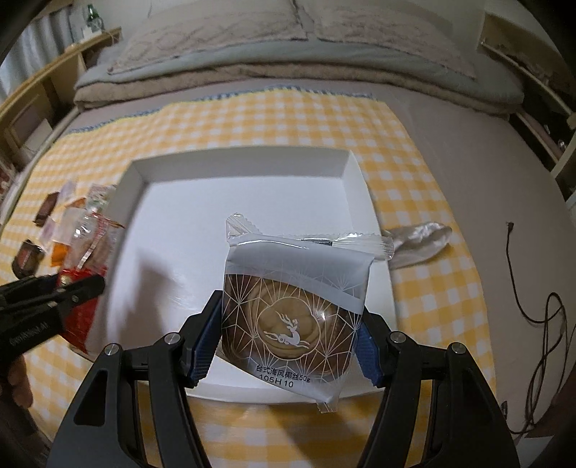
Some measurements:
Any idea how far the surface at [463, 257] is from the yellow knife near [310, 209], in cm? no yellow knife in this image
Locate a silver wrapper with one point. [421, 241]
